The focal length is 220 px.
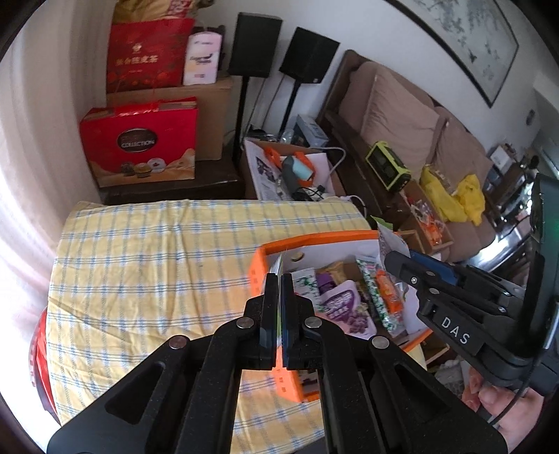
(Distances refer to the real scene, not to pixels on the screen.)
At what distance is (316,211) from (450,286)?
1.060 ft

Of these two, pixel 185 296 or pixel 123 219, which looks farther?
pixel 123 219

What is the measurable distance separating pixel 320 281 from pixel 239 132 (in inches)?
29.95

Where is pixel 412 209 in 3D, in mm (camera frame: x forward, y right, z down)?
(771, 559, -66)

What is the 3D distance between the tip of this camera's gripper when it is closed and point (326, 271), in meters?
0.208

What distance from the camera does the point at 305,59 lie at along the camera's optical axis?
62.7cm

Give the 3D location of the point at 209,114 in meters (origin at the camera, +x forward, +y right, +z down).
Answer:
(0.543, -0.198, -0.321)

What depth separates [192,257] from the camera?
287 millimetres

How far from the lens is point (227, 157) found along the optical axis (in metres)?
0.721

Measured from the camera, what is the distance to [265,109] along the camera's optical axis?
36.57 inches

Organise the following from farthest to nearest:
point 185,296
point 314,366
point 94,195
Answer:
point 94,195, point 185,296, point 314,366

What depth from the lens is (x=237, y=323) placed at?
0.076 metres

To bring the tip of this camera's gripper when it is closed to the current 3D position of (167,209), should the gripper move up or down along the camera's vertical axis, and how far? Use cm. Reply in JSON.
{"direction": "up", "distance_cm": 6.1}

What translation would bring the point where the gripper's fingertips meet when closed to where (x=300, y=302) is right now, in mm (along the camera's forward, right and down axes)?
(-35, 11, 1)

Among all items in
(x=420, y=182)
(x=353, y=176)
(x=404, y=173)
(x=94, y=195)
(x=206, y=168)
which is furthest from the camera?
(x=420, y=182)

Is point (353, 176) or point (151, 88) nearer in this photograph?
point (151, 88)

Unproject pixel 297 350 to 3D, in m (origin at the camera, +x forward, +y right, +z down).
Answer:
(0.067, 0.007, 0.045)

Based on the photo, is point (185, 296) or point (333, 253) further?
point (333, 253)

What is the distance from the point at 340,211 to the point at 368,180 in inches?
11.20

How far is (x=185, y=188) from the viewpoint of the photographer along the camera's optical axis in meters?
0.595

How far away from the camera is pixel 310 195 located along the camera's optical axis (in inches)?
27.48

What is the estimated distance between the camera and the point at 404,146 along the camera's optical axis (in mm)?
839

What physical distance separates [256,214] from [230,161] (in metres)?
0.420

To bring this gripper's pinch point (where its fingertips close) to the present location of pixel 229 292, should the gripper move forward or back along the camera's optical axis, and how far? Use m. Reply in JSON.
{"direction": "forward", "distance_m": 0.143}

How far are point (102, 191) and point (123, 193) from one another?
8.4 centimetres

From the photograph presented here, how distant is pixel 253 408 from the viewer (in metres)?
0.184

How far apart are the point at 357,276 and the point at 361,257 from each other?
3.2cm
